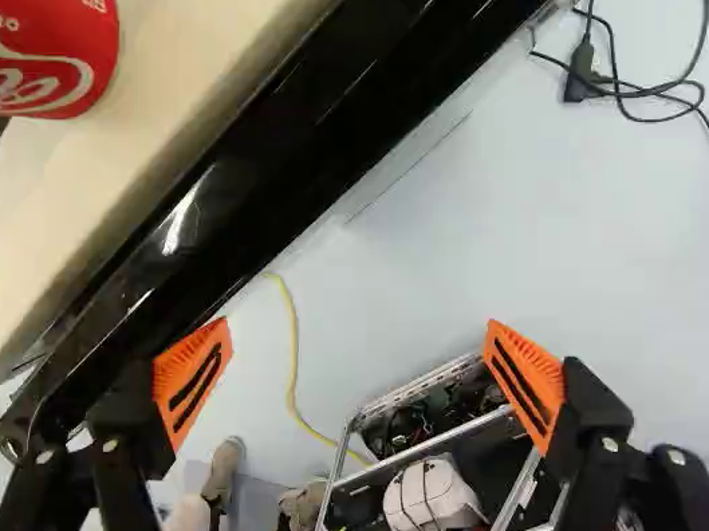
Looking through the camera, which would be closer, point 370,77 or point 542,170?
point 370,77

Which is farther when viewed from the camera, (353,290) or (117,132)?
(353,290)

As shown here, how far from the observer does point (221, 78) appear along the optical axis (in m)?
0.11

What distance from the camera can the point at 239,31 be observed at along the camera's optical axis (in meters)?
0.10

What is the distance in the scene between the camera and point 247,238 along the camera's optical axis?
0.474 ft

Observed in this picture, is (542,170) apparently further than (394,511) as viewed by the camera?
Yes

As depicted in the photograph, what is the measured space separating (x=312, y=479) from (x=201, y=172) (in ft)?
4.47

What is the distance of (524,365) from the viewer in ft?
0.46

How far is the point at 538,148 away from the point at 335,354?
82.3 centimetres

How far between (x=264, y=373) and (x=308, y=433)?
10.87 inches

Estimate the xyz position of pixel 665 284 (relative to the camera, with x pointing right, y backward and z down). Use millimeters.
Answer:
(830, -834, 52)

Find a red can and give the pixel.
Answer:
(16, 24)

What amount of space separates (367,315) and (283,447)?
63.3 centimetres

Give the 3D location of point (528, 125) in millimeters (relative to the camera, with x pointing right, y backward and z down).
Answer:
(438, -789, -352)

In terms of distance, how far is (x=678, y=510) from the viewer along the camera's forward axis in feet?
0.28

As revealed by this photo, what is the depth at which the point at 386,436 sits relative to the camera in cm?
93.4

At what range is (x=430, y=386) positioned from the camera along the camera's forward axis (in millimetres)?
940

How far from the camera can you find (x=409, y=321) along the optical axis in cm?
96.6
